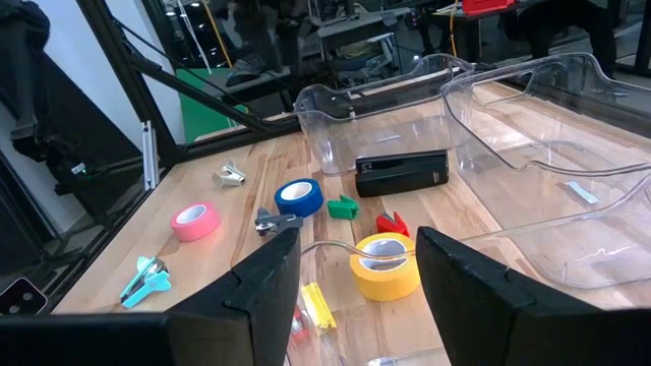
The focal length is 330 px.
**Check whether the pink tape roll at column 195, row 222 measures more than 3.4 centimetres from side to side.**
yep

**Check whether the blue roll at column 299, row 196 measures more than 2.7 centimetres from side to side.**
yep

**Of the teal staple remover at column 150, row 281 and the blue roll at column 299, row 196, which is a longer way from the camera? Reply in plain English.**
The more distant is the blue roll.

